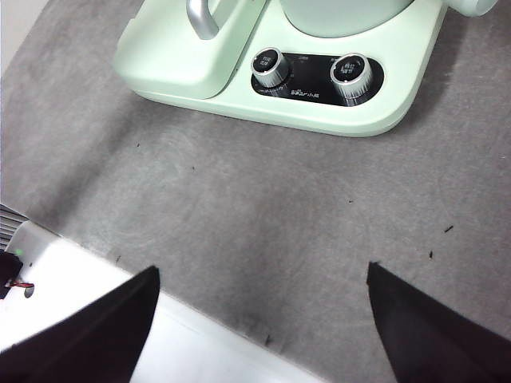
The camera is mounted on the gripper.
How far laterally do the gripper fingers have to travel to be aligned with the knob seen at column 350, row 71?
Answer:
From here, 0.074 m to the right.
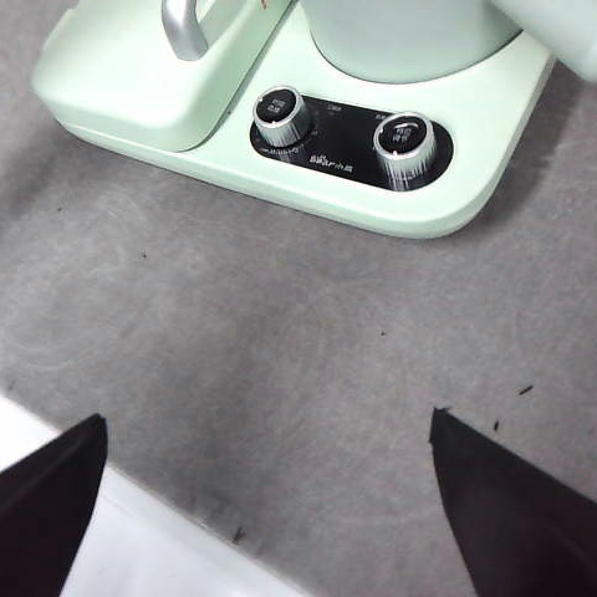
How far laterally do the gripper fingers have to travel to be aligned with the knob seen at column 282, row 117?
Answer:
From here, 0.010 m to the right.
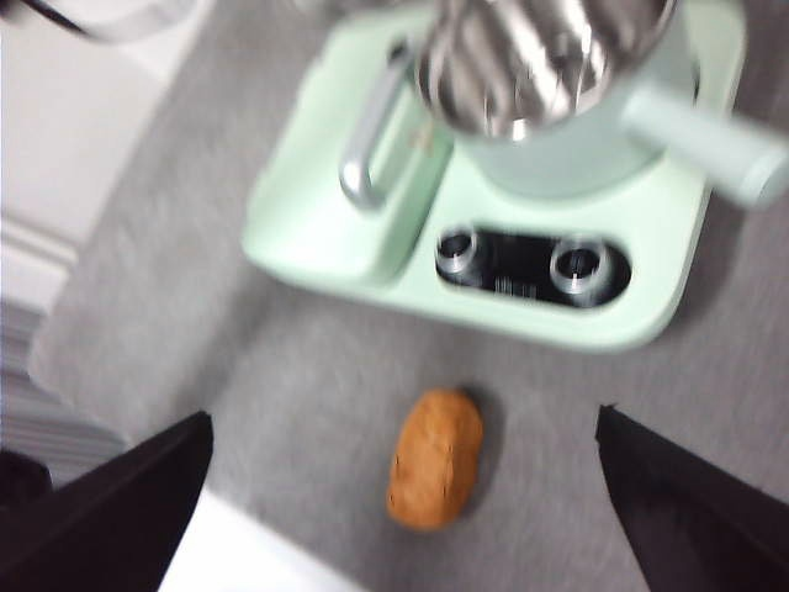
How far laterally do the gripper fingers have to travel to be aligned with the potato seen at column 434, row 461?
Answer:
From here, 0.019 m to the right.
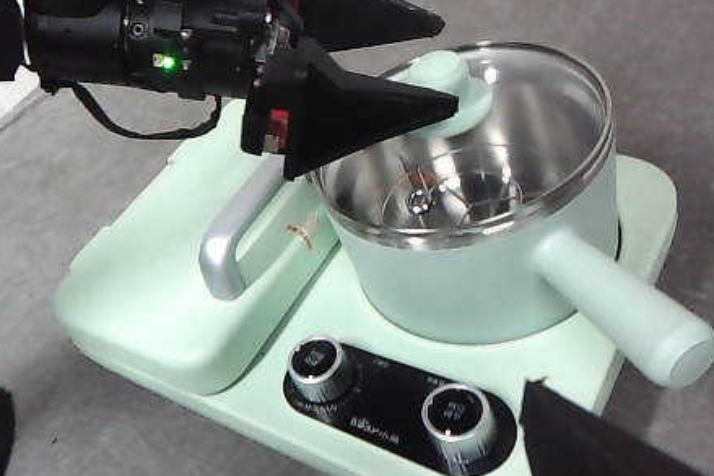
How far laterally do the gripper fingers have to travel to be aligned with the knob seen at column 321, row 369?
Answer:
From here, 0.030 m to the right.
